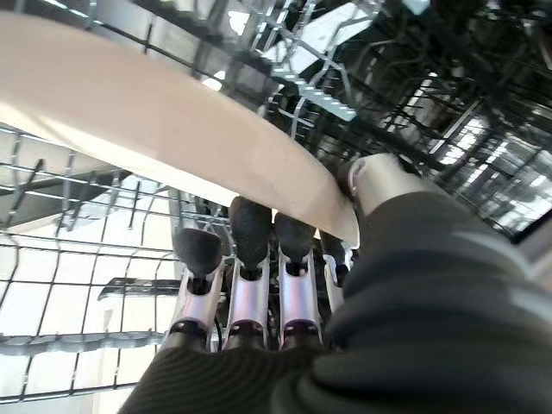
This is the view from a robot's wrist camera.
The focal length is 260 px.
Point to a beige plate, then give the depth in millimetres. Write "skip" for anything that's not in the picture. (163, 128), 69 mm
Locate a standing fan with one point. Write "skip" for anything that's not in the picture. skip
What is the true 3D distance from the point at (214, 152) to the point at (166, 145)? 13 mm
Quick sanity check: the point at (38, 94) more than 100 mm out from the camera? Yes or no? no
